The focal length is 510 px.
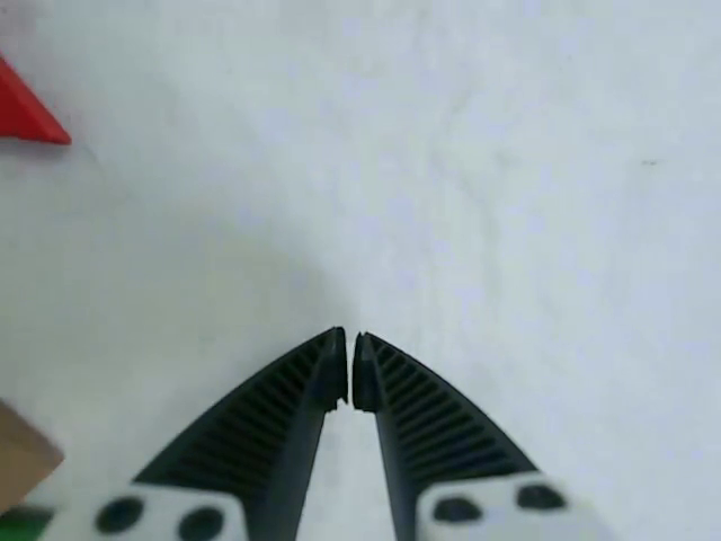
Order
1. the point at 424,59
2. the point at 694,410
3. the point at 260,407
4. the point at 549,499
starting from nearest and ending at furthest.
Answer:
1. the point at 549,499
2. the point at 260,407
3. the point at 424,59
4. the point at 694,410

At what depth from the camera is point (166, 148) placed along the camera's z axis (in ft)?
0.399

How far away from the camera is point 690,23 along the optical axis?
0.126 metres

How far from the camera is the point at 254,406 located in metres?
0.101

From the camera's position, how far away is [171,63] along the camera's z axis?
0.386 ft

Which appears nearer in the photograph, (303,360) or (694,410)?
(303,360)

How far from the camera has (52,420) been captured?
132mm

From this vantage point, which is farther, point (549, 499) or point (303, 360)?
point (303, 360)

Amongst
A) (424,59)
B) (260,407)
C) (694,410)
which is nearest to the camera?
(260,407)

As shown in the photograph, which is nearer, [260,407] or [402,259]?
[260,407]

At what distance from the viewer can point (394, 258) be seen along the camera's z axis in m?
0.130

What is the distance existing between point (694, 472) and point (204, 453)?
5.75 inches

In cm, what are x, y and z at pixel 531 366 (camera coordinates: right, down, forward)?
(4.4, 2.6, 14.0)

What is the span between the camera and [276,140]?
123mm

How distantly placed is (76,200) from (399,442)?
9.4 cm

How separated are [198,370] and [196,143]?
2.27 inches

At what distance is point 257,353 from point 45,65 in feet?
0.274

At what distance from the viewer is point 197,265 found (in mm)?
127

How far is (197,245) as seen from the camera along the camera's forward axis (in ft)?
0.414

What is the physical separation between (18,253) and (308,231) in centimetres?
6.9

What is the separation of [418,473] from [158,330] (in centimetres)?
7.8

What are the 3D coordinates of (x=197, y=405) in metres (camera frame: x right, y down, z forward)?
(-0.046, 0.036, 0.135)

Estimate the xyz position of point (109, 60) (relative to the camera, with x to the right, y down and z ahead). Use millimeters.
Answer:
(-60, -48, 117)
